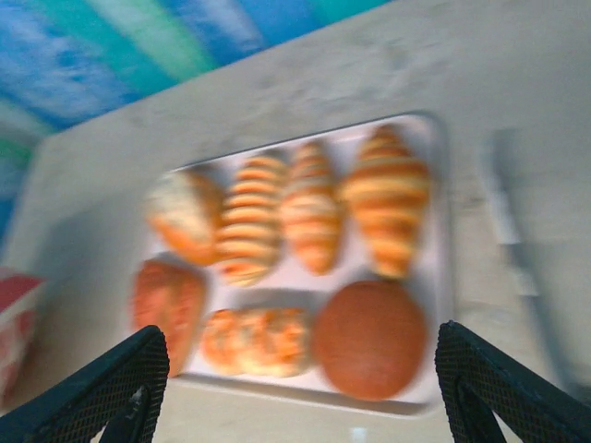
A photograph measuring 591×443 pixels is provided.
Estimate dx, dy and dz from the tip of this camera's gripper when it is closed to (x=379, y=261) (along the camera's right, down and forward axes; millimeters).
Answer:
(69, 3, 208)

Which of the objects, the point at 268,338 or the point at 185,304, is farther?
the point at 185,304

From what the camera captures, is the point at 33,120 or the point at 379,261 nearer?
the point at 379,261

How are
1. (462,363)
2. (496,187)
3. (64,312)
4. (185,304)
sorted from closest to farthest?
(462,363) → (496,187) → (185,304) → (64,312)

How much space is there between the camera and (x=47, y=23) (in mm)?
547

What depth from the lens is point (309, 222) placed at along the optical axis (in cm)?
33.4

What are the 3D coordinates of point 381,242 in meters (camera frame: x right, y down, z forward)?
(0.071, 0.019, 0.300)

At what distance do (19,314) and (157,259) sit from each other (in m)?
0.176

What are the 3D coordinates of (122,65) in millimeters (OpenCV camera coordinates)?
(-295, -261, 610)

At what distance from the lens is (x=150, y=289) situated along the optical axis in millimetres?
403

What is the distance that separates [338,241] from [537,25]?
0.274 m

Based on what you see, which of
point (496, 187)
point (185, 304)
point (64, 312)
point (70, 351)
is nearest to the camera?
point (496, 187)

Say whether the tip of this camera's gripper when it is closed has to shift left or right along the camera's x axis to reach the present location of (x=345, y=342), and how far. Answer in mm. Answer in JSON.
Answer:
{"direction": "right", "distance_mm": 36}

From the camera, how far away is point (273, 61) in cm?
50.7

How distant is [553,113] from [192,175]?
364mm

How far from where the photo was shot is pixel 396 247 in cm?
29.6

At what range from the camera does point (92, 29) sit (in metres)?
0.548

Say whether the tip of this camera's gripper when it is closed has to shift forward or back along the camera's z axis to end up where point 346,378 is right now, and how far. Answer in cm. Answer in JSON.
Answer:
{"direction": "forward", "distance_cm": 17.2}

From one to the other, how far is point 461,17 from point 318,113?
180mm

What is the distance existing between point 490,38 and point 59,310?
675 millimetres

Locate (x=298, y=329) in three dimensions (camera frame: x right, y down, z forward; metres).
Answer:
(0.003, 0.092, 0.304)

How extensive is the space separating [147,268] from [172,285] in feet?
0.204

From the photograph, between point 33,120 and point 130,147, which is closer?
point 130,147

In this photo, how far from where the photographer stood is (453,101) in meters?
0.349

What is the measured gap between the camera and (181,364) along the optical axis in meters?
0.388

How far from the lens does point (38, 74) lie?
0.653 m

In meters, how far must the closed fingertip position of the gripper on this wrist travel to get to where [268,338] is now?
0.223
